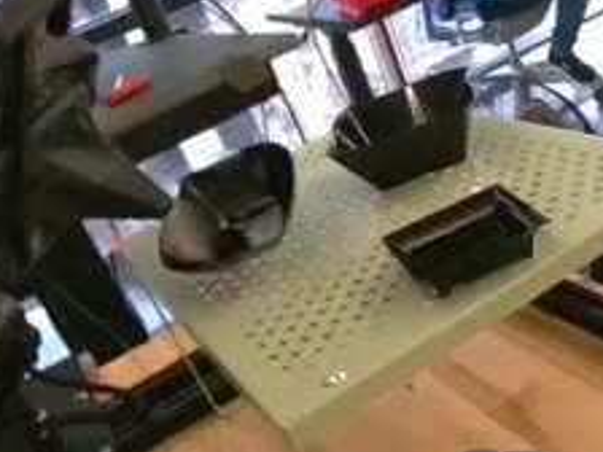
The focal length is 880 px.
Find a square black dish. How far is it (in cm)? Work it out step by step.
Location: (475, 238)
Edges: (408, 268), (532, 210)
Apparent size = √((532 - 408)² + (268 - 210)²) = 137 px
Physical size ≈ 6.0 cm
Depth = focal length × physical size / apparent size = 880 × 6.0 / 137 = 38.5 cm
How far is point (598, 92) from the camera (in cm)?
342.1
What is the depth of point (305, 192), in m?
0.543
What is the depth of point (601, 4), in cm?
378.0
